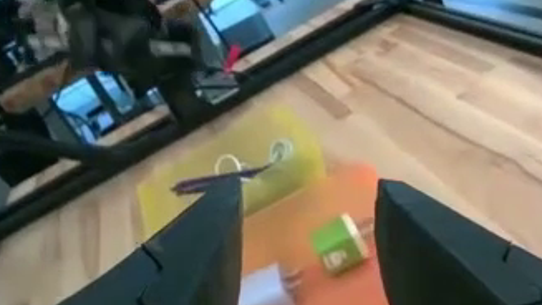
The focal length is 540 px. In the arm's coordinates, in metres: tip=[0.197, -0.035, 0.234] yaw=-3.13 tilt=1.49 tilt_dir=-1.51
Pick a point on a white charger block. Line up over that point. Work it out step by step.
White charger block: at (264, 302)
Spot straight below the gripper: below the image
Offset right in the image ~ -0.128 m
Offset up in the image ~ 0.229 m
Image right, in the arm's axes = (cos(yaw), sin(yaw)) = (cos(-3.13), sin(-3.13)) = (-1.000, -0.012)
Image up, in the arm's axes = (-sin(yaw), cos(yaw)) = (0.012, -1.000)
Move = offset right * image right + offset up * image up = -0.128 * (-1.000, -0.012) + 0.229 * (0.012, -1.000) = (0.131, -0.227) m
Goal = tip + move = (0.197, -0.035) + (0.131, -0.227) = (0.328, -0.262) m
Distance to move = sqrt(0.131**2 + (-0.227)**2) = 0.262 m
Already lined up (within 0.02 m)? 0.262 >= 0.02, so no
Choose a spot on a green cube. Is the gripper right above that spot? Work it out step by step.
Green cube: at (342, 251)
Spot straight below the gripper: below the image
Offset right in the image ~ -0.060 m
Offset up in the image ~ 0.259 m
Image right, in the arm's axes = (cos(yaw), sin(yaw)) = (cos(-3.13), sin(-3.13)) = (-1.000, -0.012)
Image up, in the arm's axes = (-sin(yaw), cos(yaw)) = (0.012, -1.000)
Move = offset right * image right + offset up * image up = -0.060 * (-1.000, -0.012) + 0.259 * (0.012, -1.000) = (0.063, -0.258) m
Goal = tip + move = (0.197, -0.035) + (0.063, -0.258) = (0.260, -0.293) m
Distance to move = sqrt(0.063**2 + (-0.258)**2) = 0.266 m
Lined up (within 0.02 m)? 0.266 >= 0.02, so no
